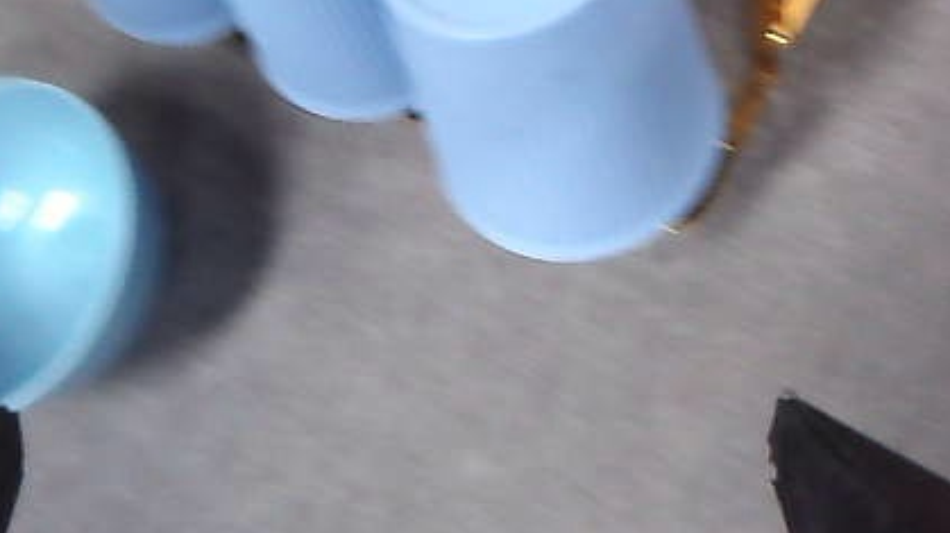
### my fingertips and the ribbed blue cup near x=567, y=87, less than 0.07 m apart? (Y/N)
N

